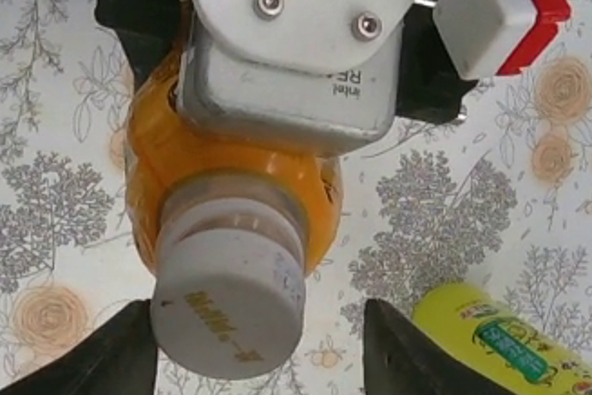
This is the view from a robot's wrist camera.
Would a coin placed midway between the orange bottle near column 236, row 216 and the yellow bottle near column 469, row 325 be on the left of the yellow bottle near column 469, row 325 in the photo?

yes

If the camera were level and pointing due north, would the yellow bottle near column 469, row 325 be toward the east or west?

east

